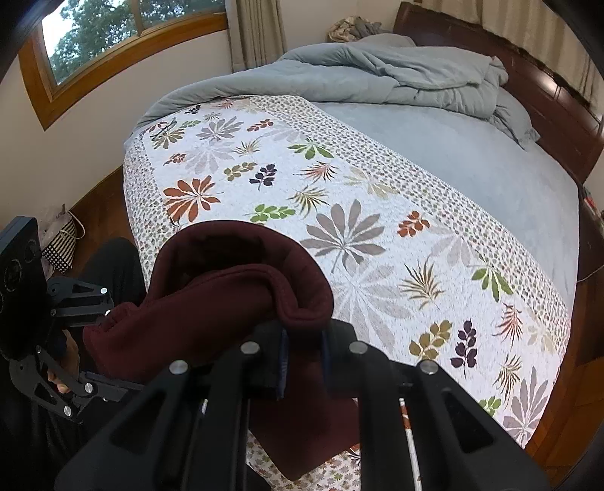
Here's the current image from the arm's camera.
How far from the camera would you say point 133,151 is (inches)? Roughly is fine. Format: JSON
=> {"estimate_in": 27}
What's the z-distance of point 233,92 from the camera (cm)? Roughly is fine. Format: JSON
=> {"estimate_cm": 83}
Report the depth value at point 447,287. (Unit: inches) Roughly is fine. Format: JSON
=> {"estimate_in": 16}
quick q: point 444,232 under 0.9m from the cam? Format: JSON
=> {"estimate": true}
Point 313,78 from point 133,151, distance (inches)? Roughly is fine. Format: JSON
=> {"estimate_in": 32}
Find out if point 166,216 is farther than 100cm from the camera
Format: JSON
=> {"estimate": false}
